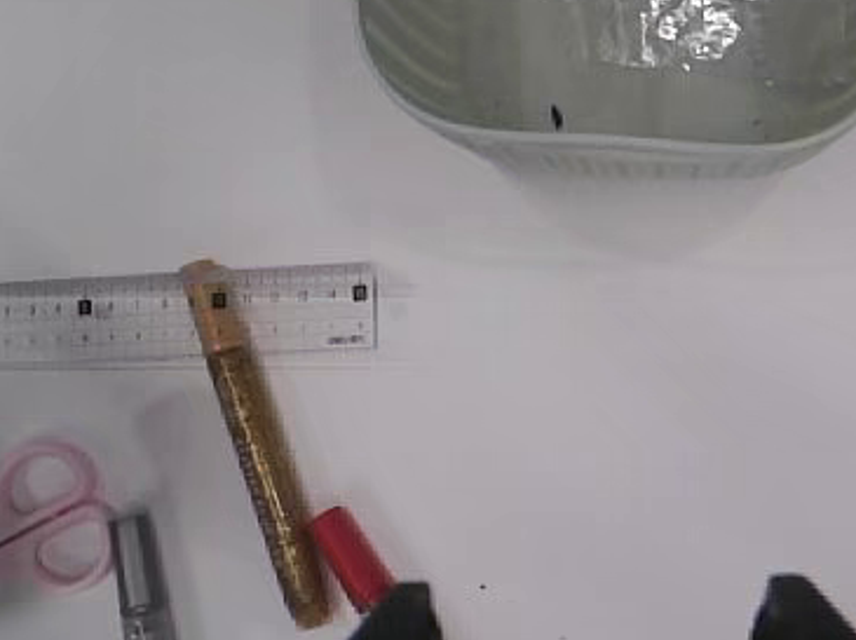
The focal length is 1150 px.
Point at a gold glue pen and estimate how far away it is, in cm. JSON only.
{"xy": [245, 397], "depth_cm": 38.7}
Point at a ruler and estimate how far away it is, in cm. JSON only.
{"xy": [71, 322], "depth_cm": 40.7}
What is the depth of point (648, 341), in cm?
39.3
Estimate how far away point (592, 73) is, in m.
0.40
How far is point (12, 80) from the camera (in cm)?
41.6
